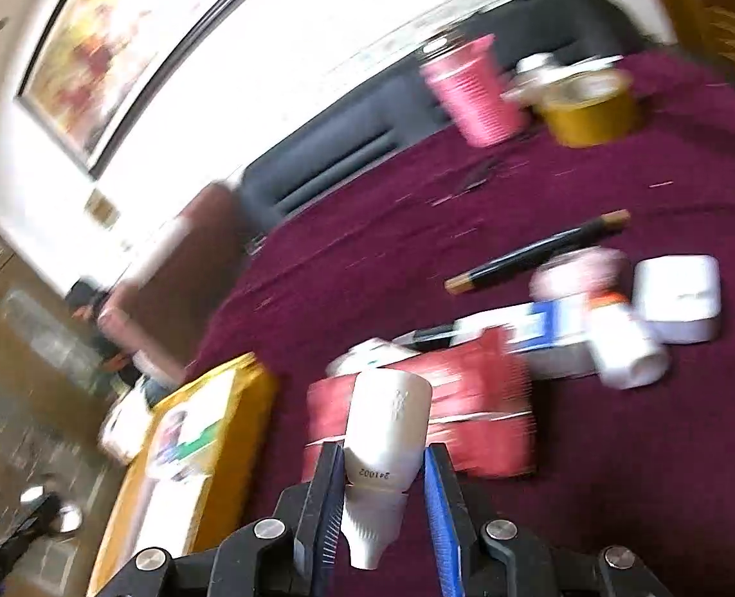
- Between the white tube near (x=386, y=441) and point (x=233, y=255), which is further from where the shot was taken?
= point (x=233, y=255)
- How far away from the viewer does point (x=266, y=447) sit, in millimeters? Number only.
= 344
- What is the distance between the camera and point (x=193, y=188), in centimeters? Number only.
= 205.4
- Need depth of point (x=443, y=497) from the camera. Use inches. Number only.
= 3.5
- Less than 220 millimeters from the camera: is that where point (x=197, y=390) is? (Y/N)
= N
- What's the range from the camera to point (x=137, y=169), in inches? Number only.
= 78.2
